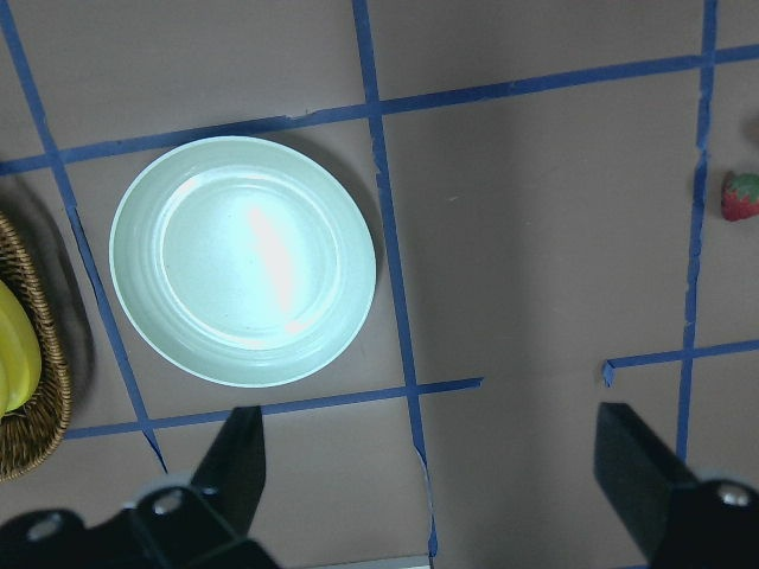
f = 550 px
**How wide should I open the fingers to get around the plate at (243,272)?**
0.195 m.

